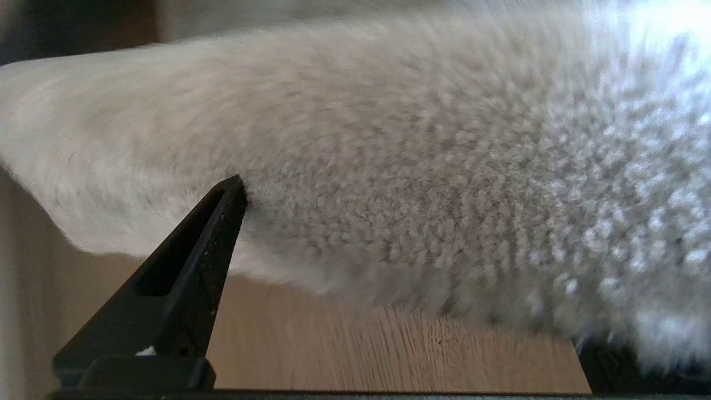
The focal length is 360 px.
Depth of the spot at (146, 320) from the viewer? 2.6 in
